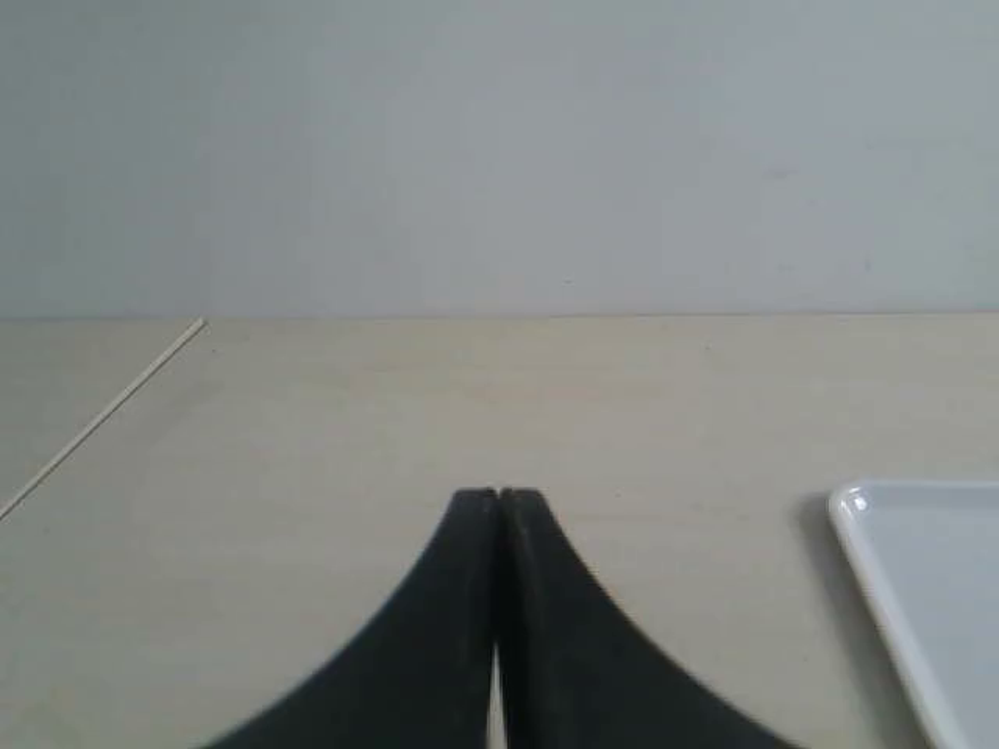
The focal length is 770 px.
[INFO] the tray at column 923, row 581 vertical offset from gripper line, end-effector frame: 18.1 cm down
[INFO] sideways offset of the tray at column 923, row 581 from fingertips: 21.5 cm right
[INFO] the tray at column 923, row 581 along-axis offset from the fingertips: 22.5 cm
